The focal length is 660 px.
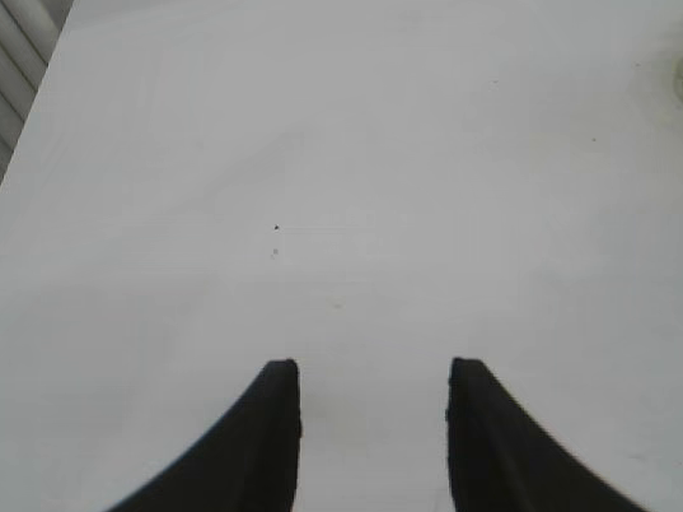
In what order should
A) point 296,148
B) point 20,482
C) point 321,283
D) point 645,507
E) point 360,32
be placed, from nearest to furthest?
1. point 645,507
2. point 20,482
3. point 321,283
4. point 296,148
5. point 360,32

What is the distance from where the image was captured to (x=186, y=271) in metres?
0.411

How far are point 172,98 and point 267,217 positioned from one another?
148 mm

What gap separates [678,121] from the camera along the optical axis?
17.66 inches

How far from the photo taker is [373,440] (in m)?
0.337

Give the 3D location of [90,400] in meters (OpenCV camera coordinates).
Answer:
(-0.136, 0.078, 0.366)

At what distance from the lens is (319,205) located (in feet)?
1.420

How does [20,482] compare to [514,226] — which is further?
[514,226]

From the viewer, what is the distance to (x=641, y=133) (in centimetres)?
44.5

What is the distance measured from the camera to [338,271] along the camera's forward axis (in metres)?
0.400

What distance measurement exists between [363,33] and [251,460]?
0.499 meters

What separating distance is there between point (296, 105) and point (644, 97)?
252mm

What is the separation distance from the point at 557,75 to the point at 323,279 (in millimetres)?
245

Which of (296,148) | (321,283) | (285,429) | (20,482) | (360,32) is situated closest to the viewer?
(285,429)

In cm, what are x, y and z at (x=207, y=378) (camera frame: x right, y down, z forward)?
(-7.3, 6.8, 36.7)

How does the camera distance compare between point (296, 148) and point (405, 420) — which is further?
point (296, 148)

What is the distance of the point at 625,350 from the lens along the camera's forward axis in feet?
1.150

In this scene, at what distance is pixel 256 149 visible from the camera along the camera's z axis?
1.538 feet

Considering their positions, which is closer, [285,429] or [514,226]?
[285,429]

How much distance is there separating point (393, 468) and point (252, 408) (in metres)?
0.245

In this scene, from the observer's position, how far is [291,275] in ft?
1.319

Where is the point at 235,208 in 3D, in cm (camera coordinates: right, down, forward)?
(-6.9, -3.1, 43.8)

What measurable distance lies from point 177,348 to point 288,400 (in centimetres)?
28.8
